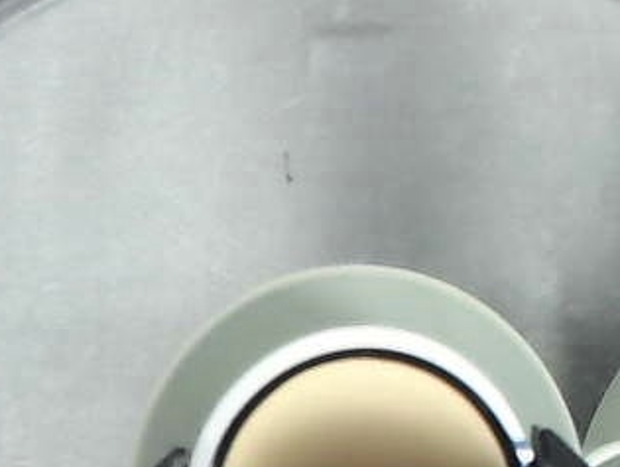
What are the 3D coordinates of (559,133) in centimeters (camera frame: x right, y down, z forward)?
(11.8, -4.8, 41.7)

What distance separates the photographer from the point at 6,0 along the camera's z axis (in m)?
0.17

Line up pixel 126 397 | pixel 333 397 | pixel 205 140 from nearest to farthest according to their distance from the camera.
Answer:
pixel 333 397, pixel 126 397, pixel 205 140

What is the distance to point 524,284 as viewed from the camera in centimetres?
40.1

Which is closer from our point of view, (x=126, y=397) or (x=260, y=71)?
(x=126, y=397)

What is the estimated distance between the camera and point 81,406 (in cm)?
39.9

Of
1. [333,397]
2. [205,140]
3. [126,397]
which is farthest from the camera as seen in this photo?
[205,140]

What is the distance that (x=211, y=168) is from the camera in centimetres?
42.2

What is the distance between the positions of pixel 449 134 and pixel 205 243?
0.12 m

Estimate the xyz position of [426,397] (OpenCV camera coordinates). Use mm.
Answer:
(15, 21, 111)

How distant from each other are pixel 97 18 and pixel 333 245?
160 mm

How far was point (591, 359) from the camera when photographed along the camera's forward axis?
39.1 cm

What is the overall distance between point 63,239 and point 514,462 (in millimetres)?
338

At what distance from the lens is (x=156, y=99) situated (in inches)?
16.99

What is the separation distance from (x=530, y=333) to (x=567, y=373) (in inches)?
0.94

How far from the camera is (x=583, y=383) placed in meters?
0.39

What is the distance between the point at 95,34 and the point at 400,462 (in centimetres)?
37.2

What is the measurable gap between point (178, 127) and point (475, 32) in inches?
5.90

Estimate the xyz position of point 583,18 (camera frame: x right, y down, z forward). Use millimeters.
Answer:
(133, -105, 430)

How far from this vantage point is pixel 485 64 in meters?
0.43

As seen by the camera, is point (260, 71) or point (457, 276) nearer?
point (457, 276)

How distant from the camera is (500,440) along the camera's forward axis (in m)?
0.11

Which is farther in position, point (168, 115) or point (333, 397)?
point (168, 115)
